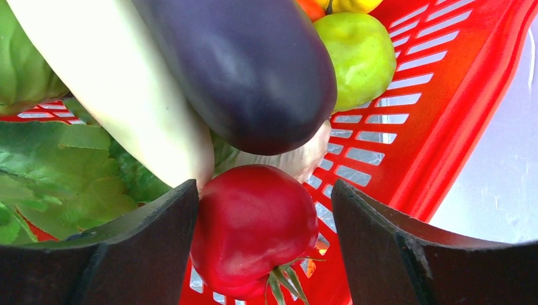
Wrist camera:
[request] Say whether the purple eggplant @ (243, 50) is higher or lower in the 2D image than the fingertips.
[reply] Higher
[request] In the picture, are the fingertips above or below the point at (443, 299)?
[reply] Above
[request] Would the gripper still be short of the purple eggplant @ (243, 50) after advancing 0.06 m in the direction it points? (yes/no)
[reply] No
